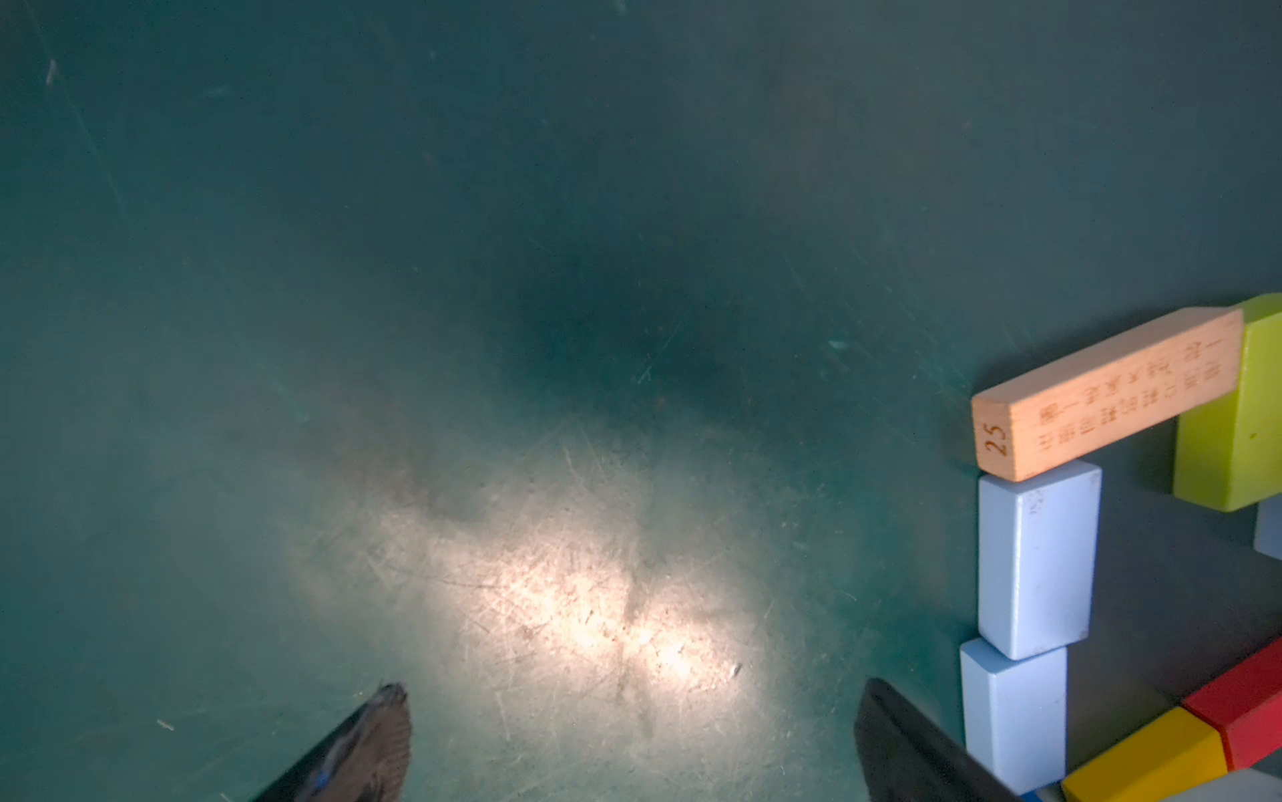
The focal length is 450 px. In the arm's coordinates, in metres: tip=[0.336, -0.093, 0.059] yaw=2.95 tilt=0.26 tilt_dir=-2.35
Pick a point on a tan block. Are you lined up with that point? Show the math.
Tan block: at (1104, 396)
Going straight down, the gripper lands at: (616, 554)
Error right in the picture ≈ 0.143 m
Error up in the picture ≈ 0.044 m
Picture right, in the arm's axes = (cos(yaw), sin(yaw)) = (cos(2.95), sin(2.95)) = (-0.982, 0.190)
Picture up, in the arm's axes = (-sin(yaw), cos(yaw)) = (-0.190, -0.982)
Move = error right * picture right + error up * picture up = 0.143 * (-0.982, 0.190) + 0.044 * (-0.190, -0.982) = (-0.149, -0.016) m
Target = tip + move = (0.336, -0.093) + (-0.149, -0.016) = (0.187, -0.109) m
Distance to move = sqrt((-0.149)^2 + (-0.016)^2) = 0.150 m
Lined up (within 0.02 m)? 0.150 >= 0.02, so no
